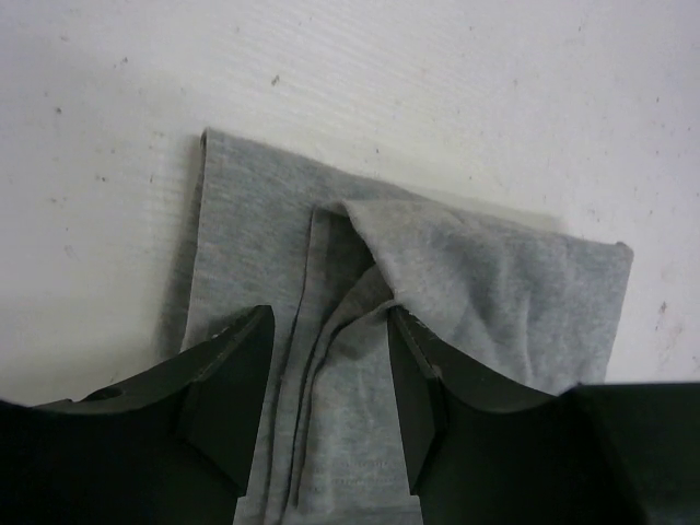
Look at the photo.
camera-to-pixel x=324, y=371 distance (cm): 16.6
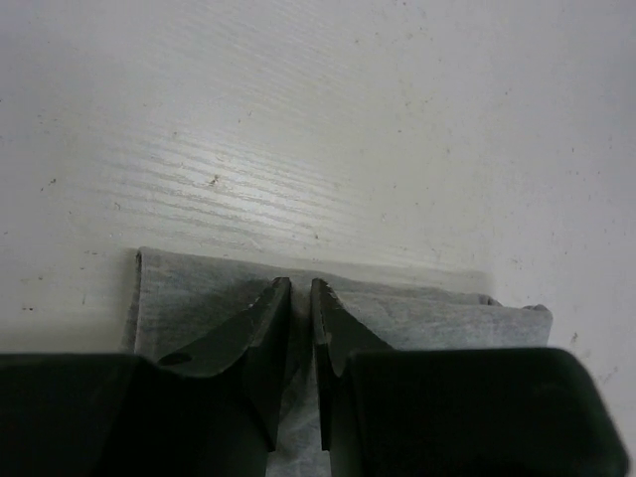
camera-to-pixel x=340, y=319 distance (cm): 9.8
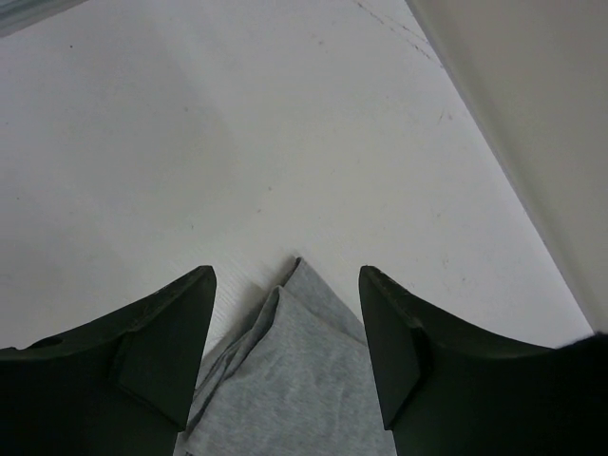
camera-to-pixel x=135, y=324 distance (cm): 8.7
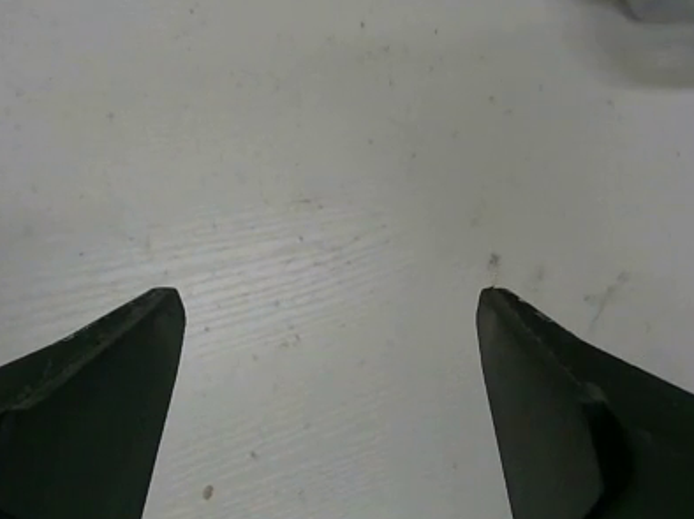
camera-to-pixel x=622, y=410 distance (cm): 8.0
